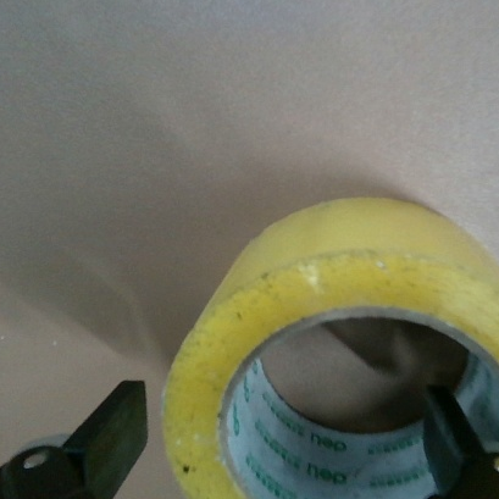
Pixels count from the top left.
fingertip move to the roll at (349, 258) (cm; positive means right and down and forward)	2, -6, -6
